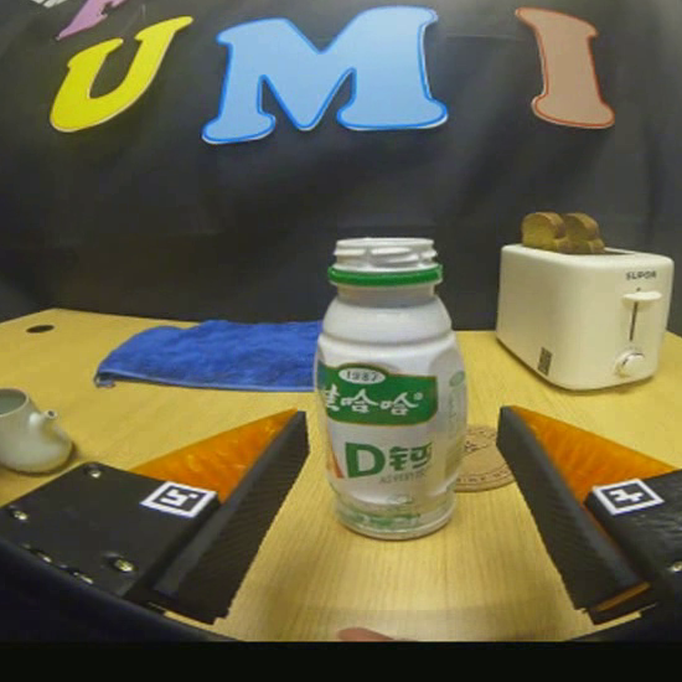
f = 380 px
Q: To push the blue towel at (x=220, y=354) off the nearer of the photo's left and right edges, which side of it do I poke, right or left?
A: Right.
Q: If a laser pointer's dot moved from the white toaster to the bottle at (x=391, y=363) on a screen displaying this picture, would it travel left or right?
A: Left.
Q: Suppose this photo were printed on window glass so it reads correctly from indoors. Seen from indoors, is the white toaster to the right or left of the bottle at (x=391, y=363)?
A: Right.
